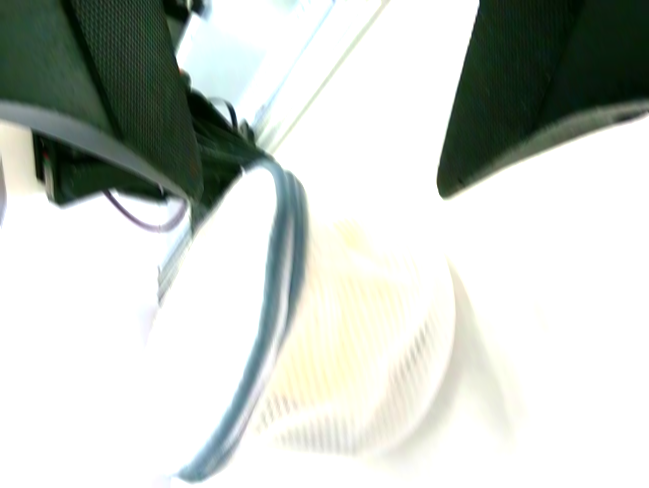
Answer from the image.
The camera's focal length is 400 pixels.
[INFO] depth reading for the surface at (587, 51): 68 mm.
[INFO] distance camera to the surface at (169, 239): 737 mm.
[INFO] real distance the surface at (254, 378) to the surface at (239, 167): 167 mm.
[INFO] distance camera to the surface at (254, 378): 128 mm.
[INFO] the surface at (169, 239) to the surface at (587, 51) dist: 744 mm.
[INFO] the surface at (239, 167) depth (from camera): 263 mm.
